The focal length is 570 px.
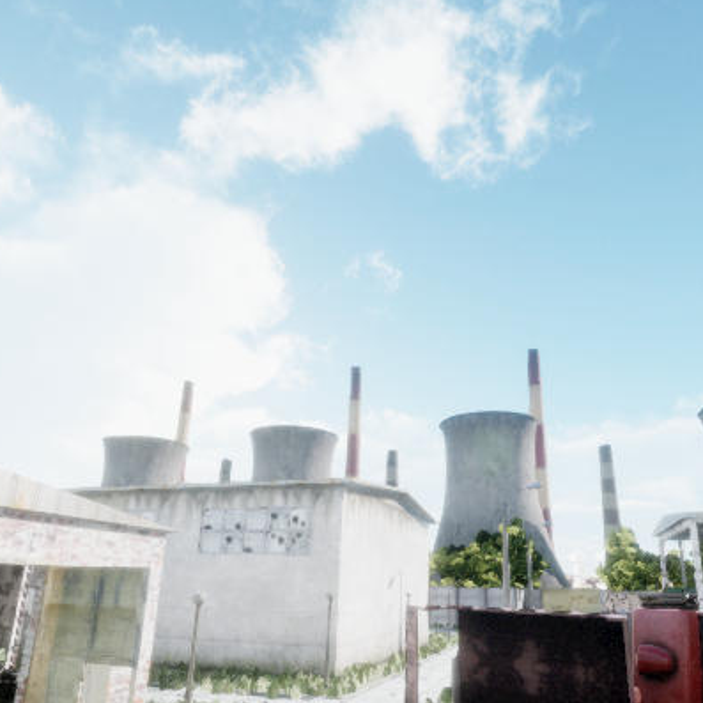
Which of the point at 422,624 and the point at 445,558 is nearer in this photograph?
the point at 422,624

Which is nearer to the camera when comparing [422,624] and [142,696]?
[142,696]

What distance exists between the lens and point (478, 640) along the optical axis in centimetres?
1633

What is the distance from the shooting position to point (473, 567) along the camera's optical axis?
53.5 metres

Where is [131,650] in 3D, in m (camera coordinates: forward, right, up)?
(10.11, -4.04, -5.59)

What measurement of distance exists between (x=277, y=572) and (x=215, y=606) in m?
3.27

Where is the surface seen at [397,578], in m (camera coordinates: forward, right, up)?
(30.18, 2.63, -12.83)

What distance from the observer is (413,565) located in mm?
33475

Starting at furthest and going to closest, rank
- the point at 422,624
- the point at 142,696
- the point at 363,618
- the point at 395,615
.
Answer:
the point at 422,624, the point at 395,615, the point at 363,618, the point at 142,696

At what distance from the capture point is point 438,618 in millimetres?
50571

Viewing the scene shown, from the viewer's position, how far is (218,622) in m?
23.8

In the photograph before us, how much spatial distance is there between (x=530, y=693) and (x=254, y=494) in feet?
48.6

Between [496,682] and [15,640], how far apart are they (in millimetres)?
13725

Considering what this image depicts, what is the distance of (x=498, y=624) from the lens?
629 inches

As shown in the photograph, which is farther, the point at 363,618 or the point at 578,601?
the point at 578,601

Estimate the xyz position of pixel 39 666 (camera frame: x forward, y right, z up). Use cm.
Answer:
(1090, -614, -631)

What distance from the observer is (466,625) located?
55.2 feet

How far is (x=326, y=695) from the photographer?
1805cm

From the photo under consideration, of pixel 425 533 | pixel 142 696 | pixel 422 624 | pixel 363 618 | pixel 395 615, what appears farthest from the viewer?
pixel 425 533

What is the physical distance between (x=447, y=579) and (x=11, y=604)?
154ft

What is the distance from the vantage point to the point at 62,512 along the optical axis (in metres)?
12.0

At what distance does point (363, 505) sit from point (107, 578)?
16.6m

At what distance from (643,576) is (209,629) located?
49915 millimetres
